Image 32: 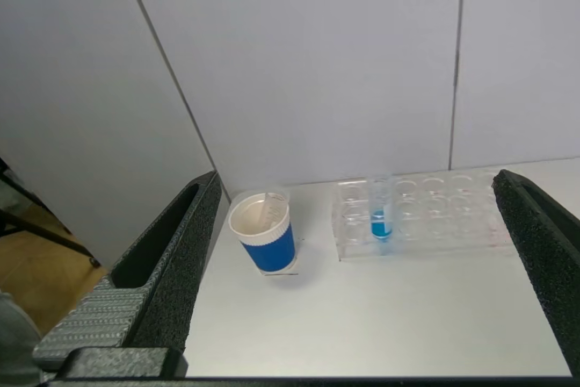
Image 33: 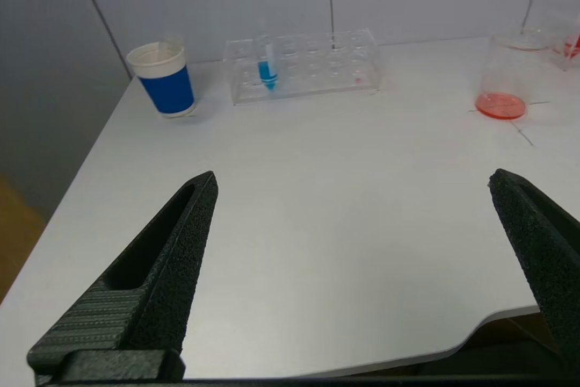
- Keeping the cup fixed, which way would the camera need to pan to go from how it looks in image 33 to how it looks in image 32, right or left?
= left
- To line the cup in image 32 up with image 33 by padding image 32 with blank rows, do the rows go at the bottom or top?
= bottom
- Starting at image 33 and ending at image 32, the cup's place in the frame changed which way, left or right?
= right
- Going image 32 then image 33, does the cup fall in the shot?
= no
